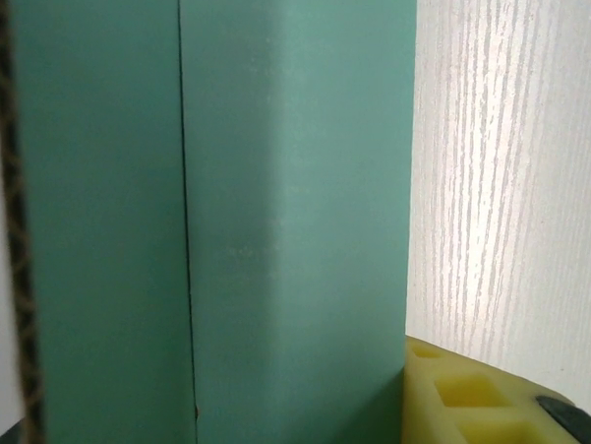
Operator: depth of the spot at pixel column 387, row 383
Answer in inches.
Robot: 2.7in.
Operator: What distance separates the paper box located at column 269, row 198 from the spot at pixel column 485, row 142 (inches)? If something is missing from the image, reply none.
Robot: 5.2in.
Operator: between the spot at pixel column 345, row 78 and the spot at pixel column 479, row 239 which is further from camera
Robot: The spot at pixel column 479, row 239.
